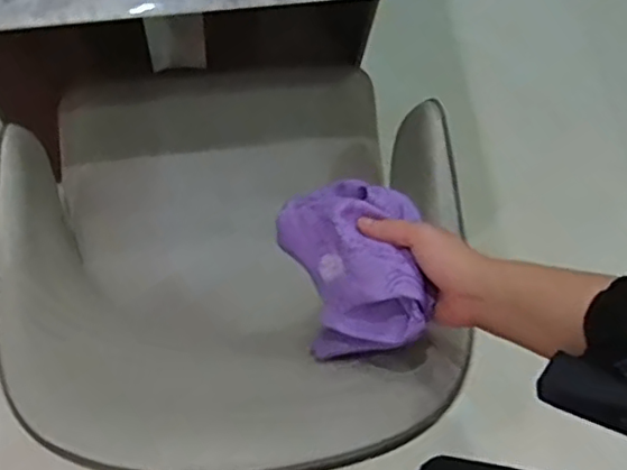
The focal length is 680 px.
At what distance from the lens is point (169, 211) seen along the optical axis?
3.432 feet

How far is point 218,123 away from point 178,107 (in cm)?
7.1

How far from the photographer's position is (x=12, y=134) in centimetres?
84.3

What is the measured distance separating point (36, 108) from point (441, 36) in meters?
1.039

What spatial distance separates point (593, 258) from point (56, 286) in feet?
4.418

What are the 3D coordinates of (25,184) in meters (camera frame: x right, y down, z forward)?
(-0.363, -0.063, 0.830)

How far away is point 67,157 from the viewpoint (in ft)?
3.623

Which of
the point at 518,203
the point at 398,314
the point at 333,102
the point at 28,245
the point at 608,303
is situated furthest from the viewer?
the point at 518,203

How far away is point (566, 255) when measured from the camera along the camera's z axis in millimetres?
1718

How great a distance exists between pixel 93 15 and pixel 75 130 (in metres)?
0.337

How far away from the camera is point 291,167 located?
1051mm

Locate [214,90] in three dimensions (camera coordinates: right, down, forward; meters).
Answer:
(-0.167, -0.245, 1.140)

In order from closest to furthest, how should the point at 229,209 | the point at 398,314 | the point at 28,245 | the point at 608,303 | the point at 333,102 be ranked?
the point at 608,303, the point at 398,314, the point at 28,245, the point at 229,209, the point at 333,102

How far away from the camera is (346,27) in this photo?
3.745ft

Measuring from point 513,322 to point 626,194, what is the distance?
1322 mm

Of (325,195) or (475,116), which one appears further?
(475,116)

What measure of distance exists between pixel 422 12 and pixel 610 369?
4.661 ft

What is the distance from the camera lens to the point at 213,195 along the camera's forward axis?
1034 mm

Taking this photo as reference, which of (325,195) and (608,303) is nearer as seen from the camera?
(608,303)

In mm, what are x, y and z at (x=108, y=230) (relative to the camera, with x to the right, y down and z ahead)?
(-321, -7, 1045)

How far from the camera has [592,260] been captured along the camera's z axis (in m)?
1.727

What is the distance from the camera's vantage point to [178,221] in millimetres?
1041

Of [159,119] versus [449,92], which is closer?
[159,119]
